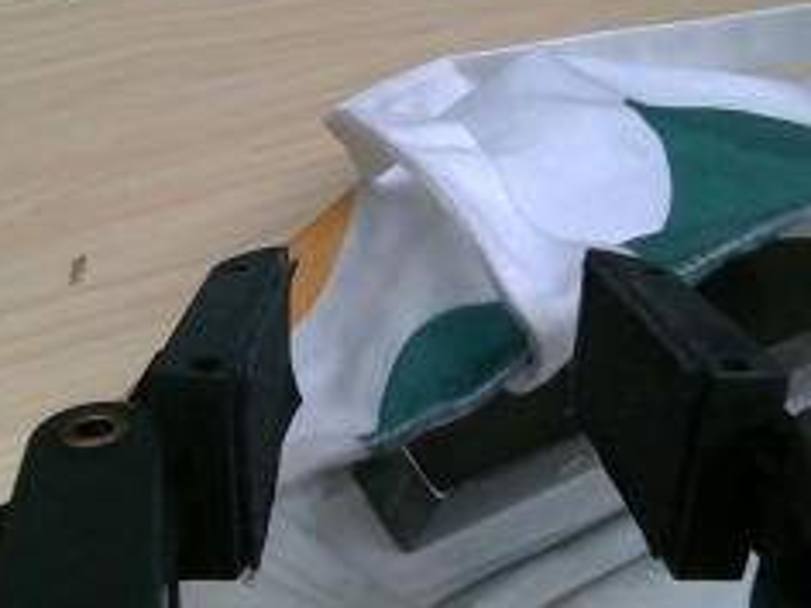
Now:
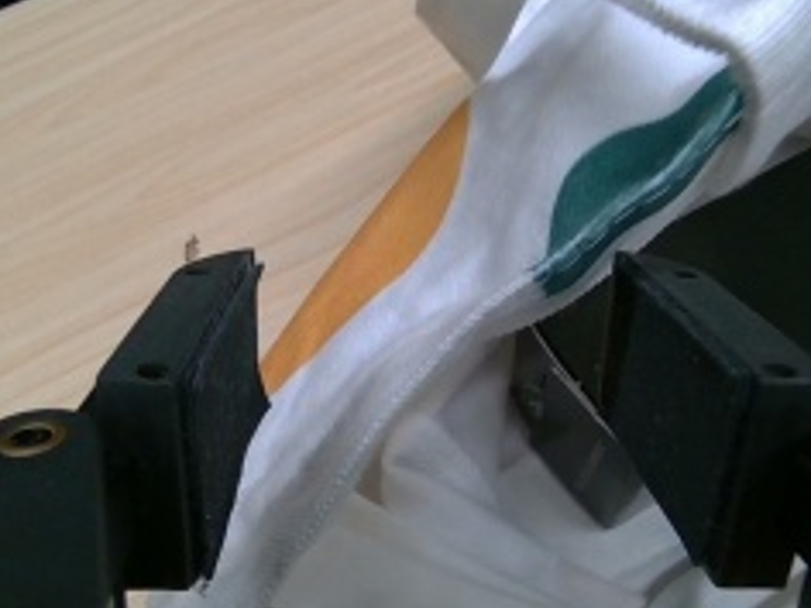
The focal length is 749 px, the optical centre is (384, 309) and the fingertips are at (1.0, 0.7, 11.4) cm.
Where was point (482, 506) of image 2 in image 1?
[303, 528]
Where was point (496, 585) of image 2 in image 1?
[309, 595]
